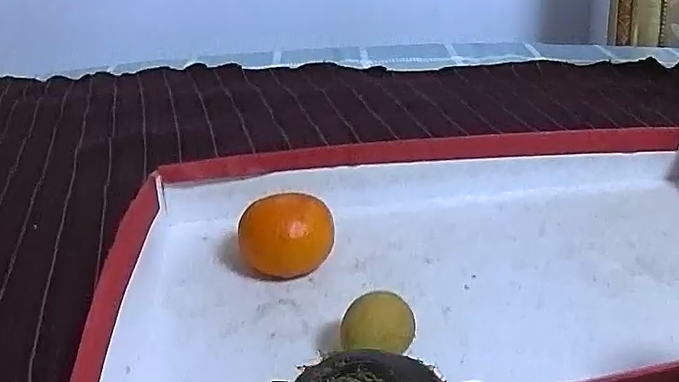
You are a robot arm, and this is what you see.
estimated width of the orange fruit at pixel column 283, row 232 (metres) = 0.043
dist the orange fruit at pixel column 283, row 232 to the small yellow fruit at pixel column 379, row 321 (metres) = 0.075
the small yellow fruit at pixel column 379, row 321 observed depth (metres) = 0.245
